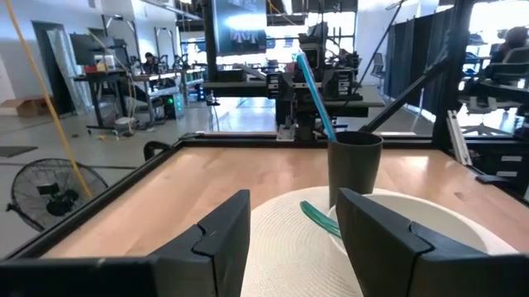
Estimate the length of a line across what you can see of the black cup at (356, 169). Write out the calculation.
True size ~ 6.6 cm
Endpoints: (328, 169), (377, 169)
Apparent size = 377 - 328 = 49 px
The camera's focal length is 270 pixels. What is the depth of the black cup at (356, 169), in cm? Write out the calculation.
Depth = focal length * true size / apparent size = 270 * 6.6 / 49 = 36.4 cm
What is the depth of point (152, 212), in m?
0.457
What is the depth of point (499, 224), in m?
0.394
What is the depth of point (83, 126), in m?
4.493
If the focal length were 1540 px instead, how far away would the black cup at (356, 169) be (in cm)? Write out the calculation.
Depth = focal length * true size / apparent size = 1540 * 6.6 / 49 = 207.4 cm
